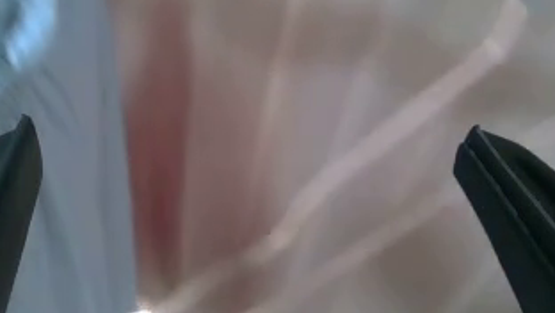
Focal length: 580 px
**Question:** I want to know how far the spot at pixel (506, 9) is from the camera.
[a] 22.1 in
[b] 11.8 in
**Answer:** a

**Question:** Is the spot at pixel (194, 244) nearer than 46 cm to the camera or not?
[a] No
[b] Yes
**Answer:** a

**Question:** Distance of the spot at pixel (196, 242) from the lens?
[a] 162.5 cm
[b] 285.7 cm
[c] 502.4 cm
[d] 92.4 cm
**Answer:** d

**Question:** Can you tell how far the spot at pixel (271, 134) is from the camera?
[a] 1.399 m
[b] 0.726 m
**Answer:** b

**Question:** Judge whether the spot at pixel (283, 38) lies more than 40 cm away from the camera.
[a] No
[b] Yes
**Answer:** b

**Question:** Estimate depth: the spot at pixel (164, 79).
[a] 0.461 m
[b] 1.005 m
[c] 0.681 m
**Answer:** c

